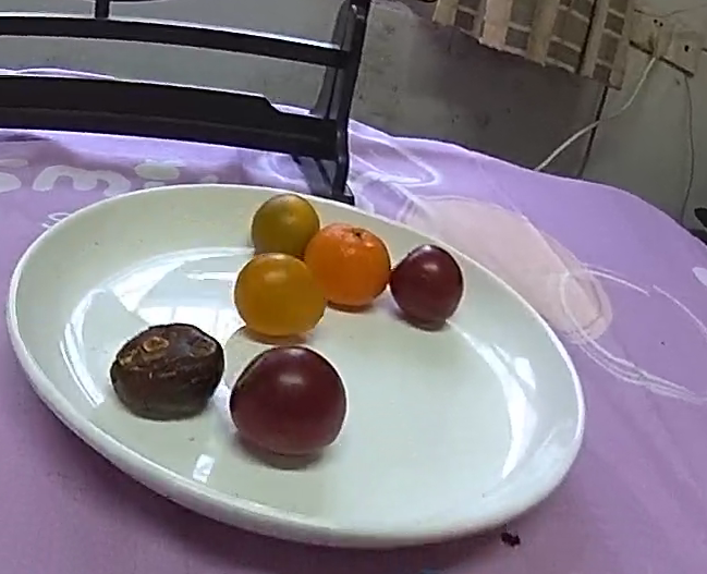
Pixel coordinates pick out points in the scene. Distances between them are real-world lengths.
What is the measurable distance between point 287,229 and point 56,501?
19.7 centimetres

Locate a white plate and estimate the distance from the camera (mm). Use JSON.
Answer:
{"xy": [419, 481], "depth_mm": 254}

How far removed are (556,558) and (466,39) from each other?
101.2cm

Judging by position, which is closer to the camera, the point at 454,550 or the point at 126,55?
the point at 454,550

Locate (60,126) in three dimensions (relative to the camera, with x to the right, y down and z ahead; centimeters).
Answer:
(-19.7, -11.9, 43.0)

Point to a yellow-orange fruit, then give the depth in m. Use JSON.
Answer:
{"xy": [279, 294], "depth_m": 0.291}

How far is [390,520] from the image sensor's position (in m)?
0.230

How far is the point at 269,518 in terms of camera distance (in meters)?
0.178

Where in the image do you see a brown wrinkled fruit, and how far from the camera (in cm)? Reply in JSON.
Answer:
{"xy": [167, 371], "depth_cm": 23.4}

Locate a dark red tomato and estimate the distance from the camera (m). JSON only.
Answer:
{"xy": [288, 401], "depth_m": 0.224}

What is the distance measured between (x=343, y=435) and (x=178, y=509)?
0.078 meters

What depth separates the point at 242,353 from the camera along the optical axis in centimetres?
29.1

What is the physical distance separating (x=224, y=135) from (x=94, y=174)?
0.322 ft

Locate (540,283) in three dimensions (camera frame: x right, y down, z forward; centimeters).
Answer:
(12.9, -0.6, 44.9)

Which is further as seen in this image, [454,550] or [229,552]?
[454,550]

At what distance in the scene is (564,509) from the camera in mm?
274

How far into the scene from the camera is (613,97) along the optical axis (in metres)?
1.180

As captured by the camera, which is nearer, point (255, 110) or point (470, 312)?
point (470, 312)

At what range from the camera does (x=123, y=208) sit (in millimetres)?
334

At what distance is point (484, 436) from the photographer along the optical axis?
0.289m

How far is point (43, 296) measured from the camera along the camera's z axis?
0.262m
